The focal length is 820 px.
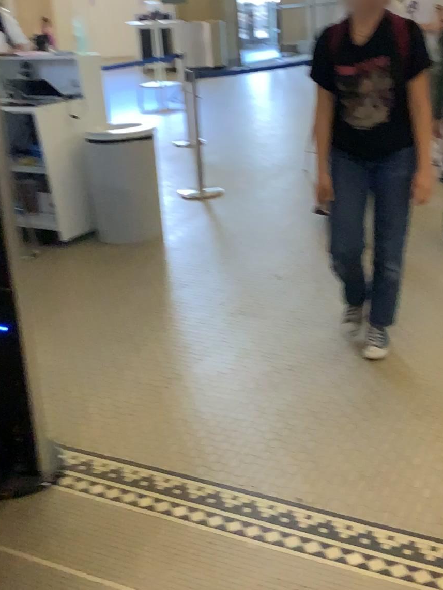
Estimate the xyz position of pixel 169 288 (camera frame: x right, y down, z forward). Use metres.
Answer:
(-0.27, -0.04, 4.40)

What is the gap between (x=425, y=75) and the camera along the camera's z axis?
3.44 m

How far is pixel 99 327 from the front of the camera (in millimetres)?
3964

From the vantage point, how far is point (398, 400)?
10.2 ft

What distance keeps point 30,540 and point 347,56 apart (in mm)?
2013

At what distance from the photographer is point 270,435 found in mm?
2949

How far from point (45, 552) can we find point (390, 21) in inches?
85.9

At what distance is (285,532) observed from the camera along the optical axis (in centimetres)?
245

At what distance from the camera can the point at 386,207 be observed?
3290 mm

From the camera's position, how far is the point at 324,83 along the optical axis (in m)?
3.17

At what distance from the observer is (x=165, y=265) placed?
4739 mm

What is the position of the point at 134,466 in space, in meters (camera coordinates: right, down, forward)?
(-0.29, 0.57, 2.82)

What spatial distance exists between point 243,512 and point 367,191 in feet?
4.63

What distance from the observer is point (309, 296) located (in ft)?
13.7

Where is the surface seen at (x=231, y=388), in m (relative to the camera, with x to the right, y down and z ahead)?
(0.04, 0.37, 3.30)
